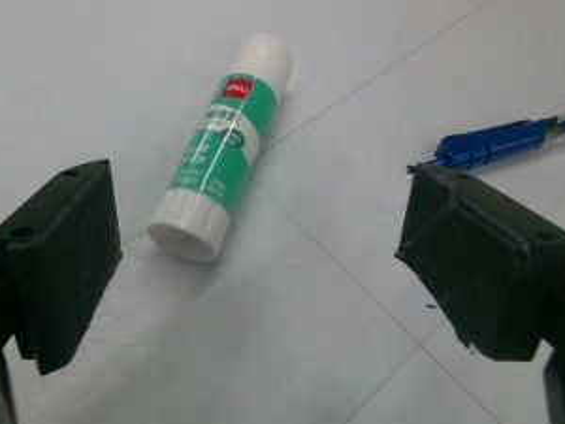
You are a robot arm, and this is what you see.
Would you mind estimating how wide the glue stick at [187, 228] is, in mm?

I'd estimate 22 mm.

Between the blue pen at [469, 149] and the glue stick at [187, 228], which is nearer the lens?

It looks like the glue stick is nearer.

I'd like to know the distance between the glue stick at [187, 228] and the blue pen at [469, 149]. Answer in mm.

Around 116 mm.

